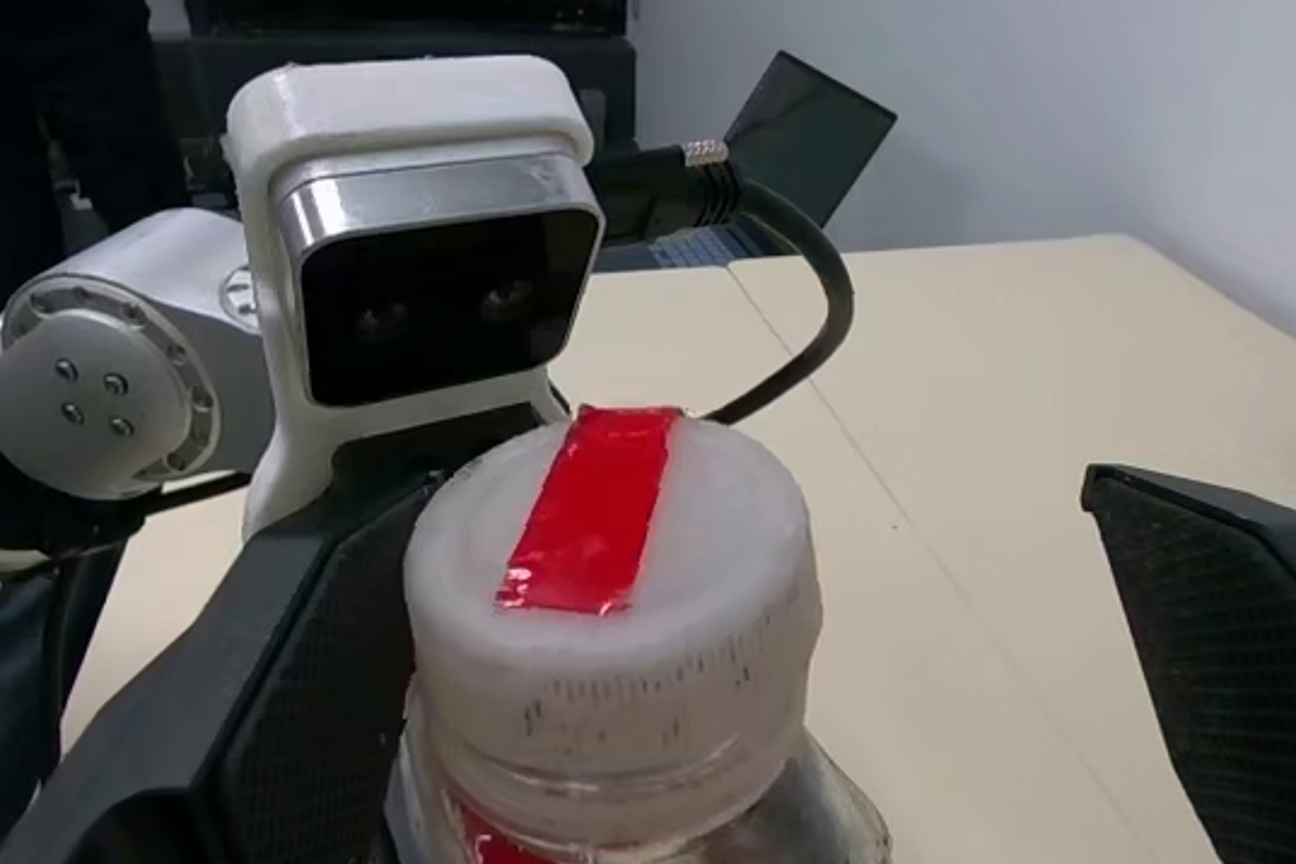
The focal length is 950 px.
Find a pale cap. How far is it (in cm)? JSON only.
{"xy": [734, 580], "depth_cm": 7.8}
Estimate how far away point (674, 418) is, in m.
0.098
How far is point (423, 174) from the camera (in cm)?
11.4
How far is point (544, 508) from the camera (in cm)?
8.6
